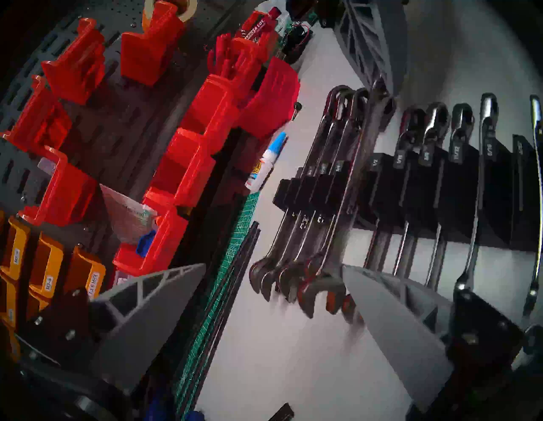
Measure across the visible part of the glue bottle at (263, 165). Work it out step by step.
Real span ≈ 11.2 cm
Edge pixels: (249, 190), (284, 132)
Span in the image = √((284 - 249)² + (190 - 132)²) = 68 px
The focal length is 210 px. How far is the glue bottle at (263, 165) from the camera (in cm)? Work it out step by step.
Distance = focal length · real span / span in the image = 210 · 11.2 / 68 = 34.6 cm
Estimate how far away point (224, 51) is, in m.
0.341
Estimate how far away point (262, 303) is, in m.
0.225
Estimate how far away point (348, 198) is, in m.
0.134
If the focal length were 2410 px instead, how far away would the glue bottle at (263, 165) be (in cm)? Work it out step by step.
Distance = focal length · real span / span in the image = 2410 · 11.2 / 68 = 396.9 cm
